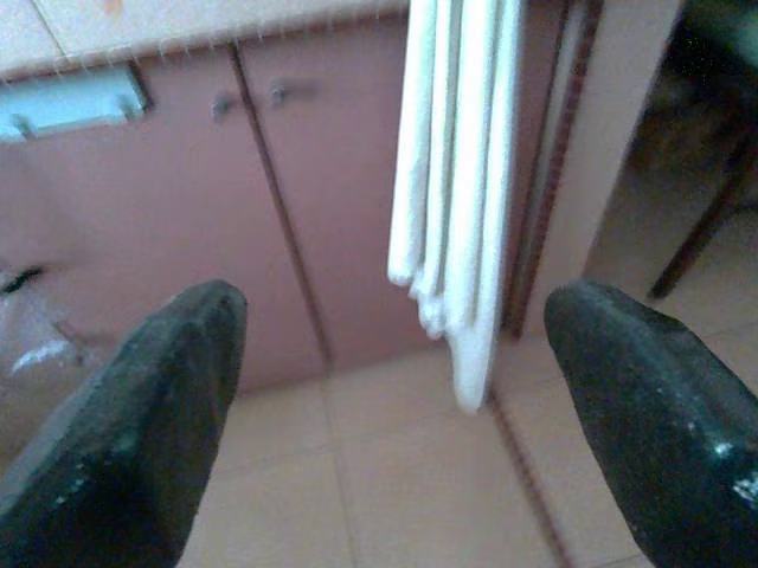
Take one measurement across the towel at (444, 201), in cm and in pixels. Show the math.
Actual size ≈ 12.1 cm
Edges: (393, 197), (507, 206)
Size in pixels = sqrt((507 - 393)^2 + (206 - 197)^2) = 114 px
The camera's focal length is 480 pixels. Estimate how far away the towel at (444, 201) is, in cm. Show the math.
Depth = focal length * actual size / size in pixels = 480 * 12.1 / 114 = 50.9 cm
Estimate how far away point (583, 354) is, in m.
0.086
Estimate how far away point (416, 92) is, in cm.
42.5
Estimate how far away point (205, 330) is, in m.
0.077
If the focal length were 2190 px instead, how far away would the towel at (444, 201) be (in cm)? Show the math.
Depth = focal length * actual size / size in pixels = 2190 * 12.1 / 114 = 232.4 cm
